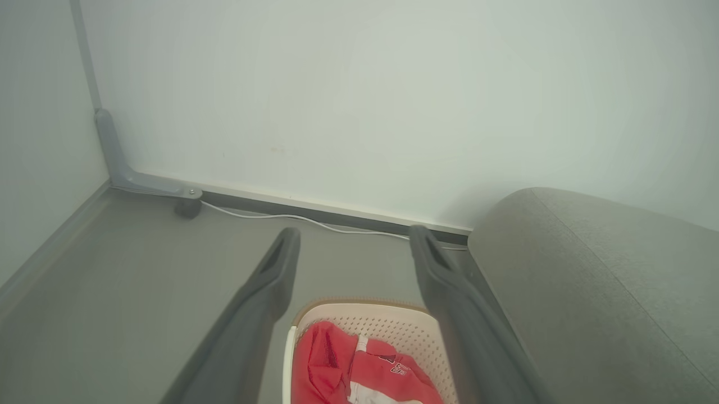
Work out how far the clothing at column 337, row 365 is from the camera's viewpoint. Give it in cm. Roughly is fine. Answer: 47 cm
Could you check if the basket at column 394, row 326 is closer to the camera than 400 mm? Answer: no
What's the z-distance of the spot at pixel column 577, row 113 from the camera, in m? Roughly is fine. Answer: 0.69 m
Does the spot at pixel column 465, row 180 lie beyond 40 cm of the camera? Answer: yes
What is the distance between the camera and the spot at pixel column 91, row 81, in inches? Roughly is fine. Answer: 21 in
